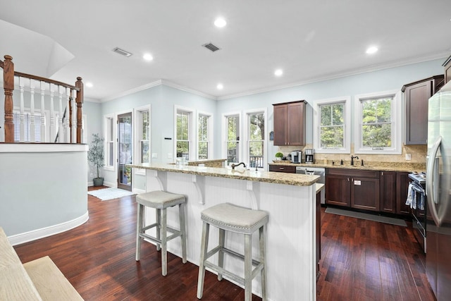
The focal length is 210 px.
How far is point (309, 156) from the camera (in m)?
4.918
